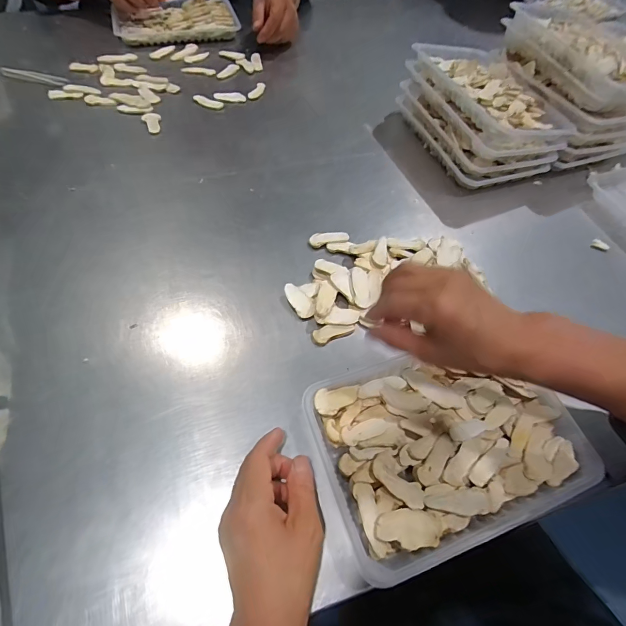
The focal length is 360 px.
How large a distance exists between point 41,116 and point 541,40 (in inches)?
29.58

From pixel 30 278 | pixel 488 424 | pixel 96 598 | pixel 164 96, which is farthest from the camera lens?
pixel 164 96

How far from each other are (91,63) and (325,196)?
507 millimetres

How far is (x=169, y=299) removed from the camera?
398 mm

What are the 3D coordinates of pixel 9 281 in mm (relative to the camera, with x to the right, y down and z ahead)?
(-336, -35, 401)

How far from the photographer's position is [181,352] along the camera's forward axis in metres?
0.369

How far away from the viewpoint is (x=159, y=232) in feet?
1.476

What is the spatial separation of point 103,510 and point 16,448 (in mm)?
98

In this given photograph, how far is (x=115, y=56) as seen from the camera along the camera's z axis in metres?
0.652

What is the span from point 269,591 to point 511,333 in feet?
0.785

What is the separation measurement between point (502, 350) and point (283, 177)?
386mm

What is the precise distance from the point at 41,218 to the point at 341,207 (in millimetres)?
379

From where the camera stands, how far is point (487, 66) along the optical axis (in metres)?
0.578

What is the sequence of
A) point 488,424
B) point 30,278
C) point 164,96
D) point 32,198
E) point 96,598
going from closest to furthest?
point 96,598
point 488,424
point 30,278
point 32,198
point 164,96

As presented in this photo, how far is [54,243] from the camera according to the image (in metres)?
0.429

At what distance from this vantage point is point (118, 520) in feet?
0.965

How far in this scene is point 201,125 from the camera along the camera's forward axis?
56.7 cm

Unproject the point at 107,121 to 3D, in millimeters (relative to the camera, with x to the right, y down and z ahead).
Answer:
(-314, -293, 552)

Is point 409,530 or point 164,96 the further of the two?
point 164,96

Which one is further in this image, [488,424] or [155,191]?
[155,191]

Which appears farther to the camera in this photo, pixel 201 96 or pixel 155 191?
pixel 201 96

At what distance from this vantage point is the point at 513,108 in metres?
0.499

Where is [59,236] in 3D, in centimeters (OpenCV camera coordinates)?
(-30.5, -9.2, 43.5)
